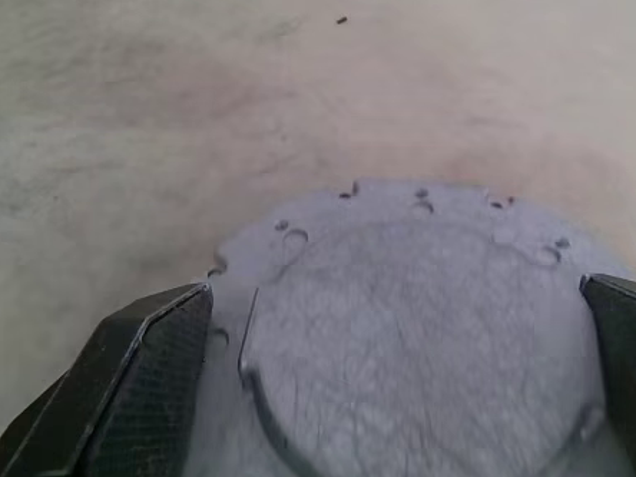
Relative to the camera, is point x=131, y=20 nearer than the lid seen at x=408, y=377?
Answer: No.
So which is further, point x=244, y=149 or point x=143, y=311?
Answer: point x=244, y=149
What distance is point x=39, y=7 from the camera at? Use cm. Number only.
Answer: 18.5
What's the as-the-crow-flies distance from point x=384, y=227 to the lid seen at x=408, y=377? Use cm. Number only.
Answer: 3.0
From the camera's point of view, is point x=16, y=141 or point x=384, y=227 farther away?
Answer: point x=16, y=141
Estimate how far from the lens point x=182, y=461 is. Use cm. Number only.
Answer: 8.3
